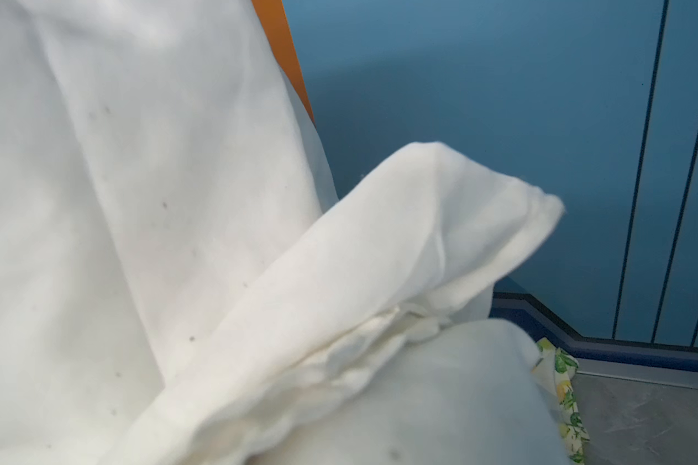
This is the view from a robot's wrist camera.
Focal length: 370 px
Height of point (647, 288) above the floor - 94 millimetres
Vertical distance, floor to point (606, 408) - 0 millimetres
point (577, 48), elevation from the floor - 347 millimetres
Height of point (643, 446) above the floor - 0 millimetres
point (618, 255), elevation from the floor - 136 millimetres
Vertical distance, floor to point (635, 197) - 204 millimetres
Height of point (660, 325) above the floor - 42 millimetres
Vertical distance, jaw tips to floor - 354 millimetres
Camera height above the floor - 442 millimetres
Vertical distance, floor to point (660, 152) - 248 millimetres
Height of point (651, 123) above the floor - 275 millimetres
